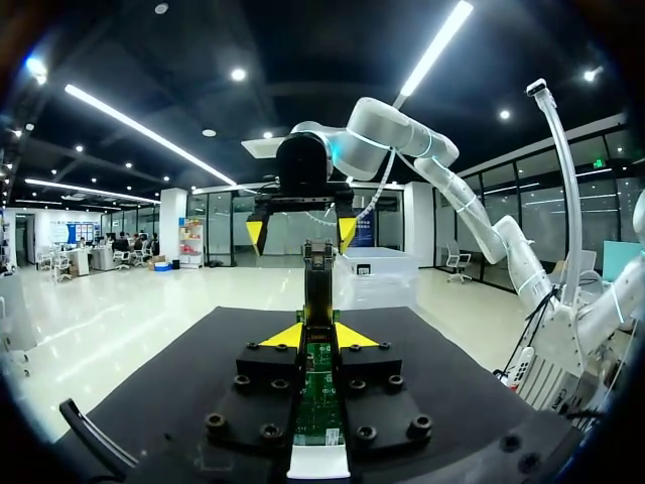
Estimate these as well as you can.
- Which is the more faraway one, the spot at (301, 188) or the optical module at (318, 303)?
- the spot at (301, 188)
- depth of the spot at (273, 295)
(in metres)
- 3.323 m
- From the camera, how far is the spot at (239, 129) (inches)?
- 111.6 in
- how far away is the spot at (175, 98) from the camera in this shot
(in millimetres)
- 1671 mm
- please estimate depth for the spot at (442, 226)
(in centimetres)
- 508.0 cm
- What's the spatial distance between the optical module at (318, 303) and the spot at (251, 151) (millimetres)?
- 3990 mm
